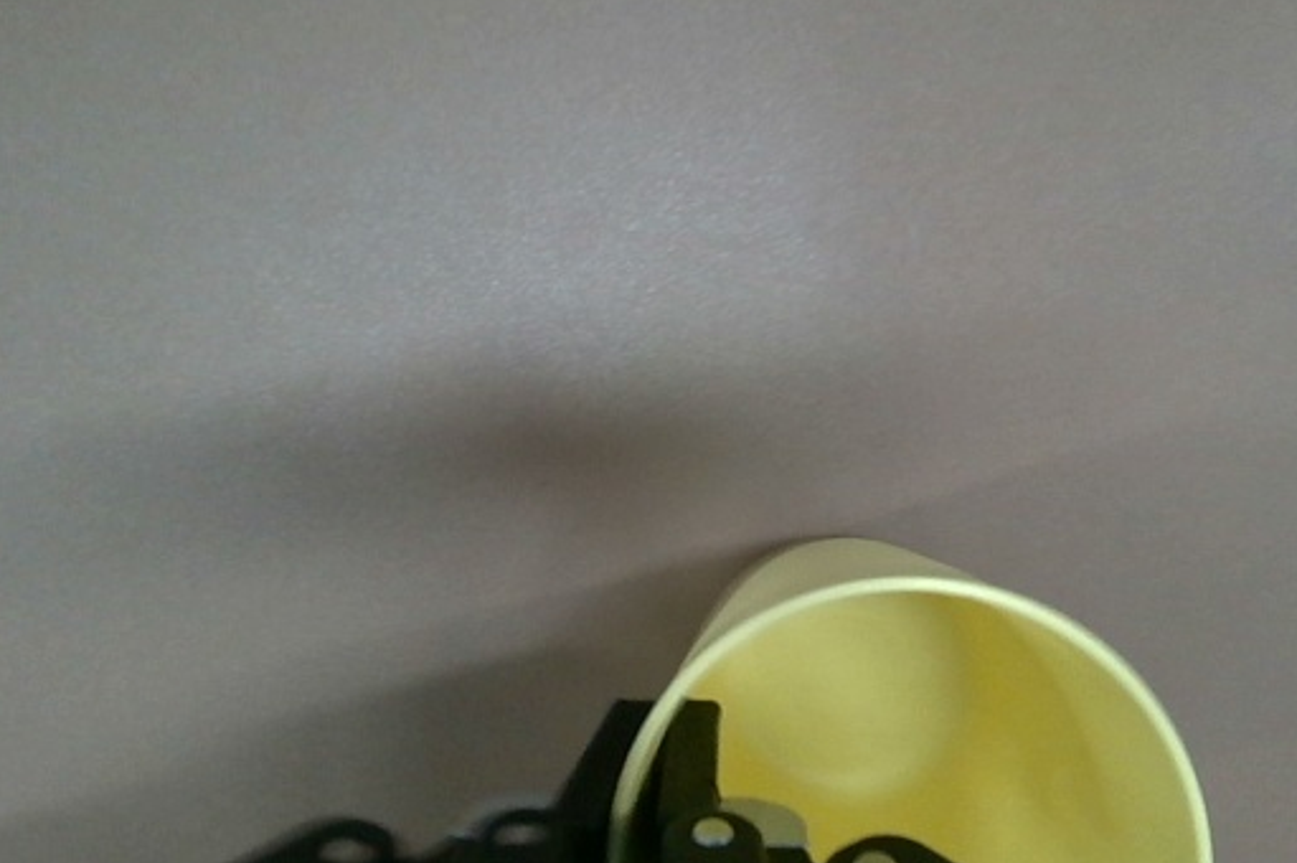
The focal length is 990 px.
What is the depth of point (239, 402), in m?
0.19
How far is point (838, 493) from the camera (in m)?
0.21
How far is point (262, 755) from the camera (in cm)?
19.4
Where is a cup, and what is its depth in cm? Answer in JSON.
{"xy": [907, 699], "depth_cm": 21.1}
